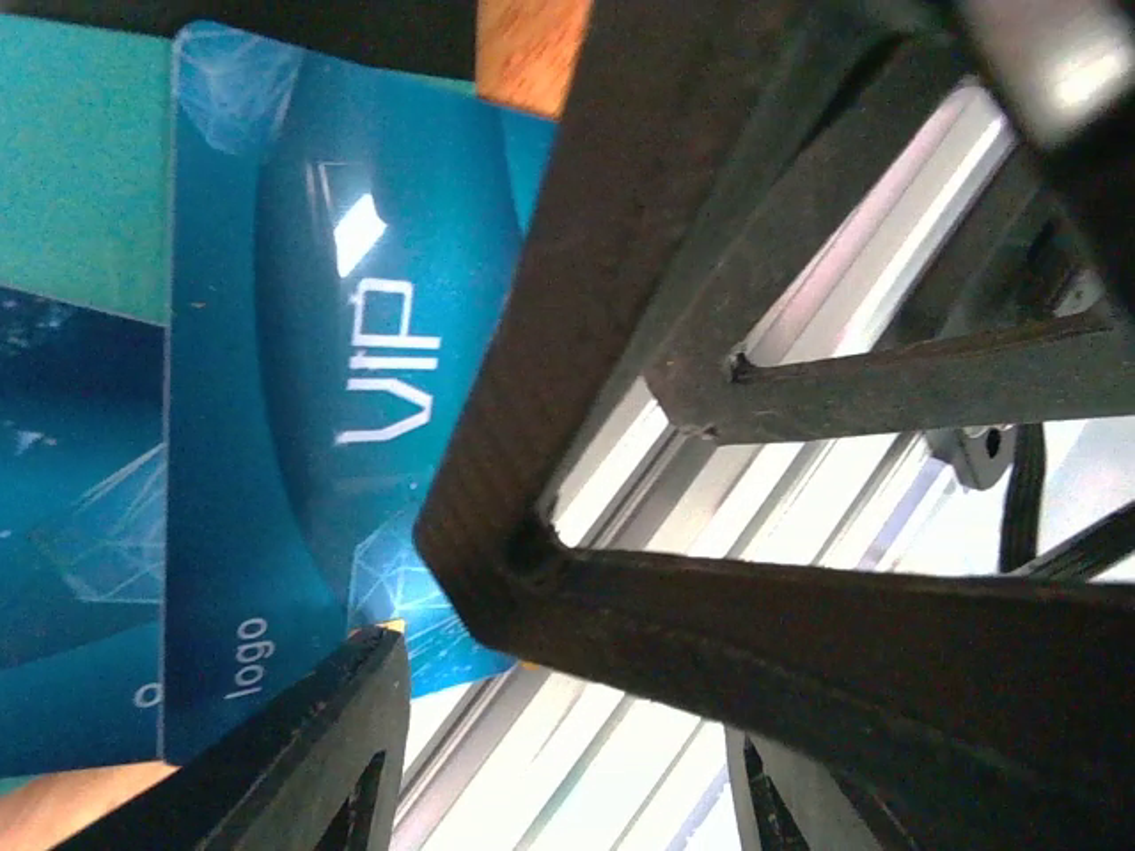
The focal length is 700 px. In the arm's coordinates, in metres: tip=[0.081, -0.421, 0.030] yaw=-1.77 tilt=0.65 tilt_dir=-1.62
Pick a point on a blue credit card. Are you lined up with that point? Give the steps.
Blue credit card: pixel (352, 199)
Where the gripper would land if lowered straight down: (496, 601)
Offset right in the picture ≈ -0.017 m
Offset up in the picture ≈ 0.061 m
Picture right, in the arm's axes = (cos(yaw), sin(yaw)) = (cos(-1.77), sin(-1.77)) = (-0.198, -0.980)
Picture up, in the arm's axes = (-sin(yaw), cos(yaw)) = (0.980, -0.198)
Move = offset right × picture right + offset up × picture up = -0.017 × (-0.198, -0.980) + 0.061 × (0.980, -0.198) = (0.063, 0.005) m
Target = tip + move = (0.081, -0.421) + (0.063, 0.005) = (0.144, -0.416) m
Distance to move = √(0.063² + 0.005²) = 0.063 m
Lined up (within 0.02 m)? 0.063 ≥ 0.02, so no
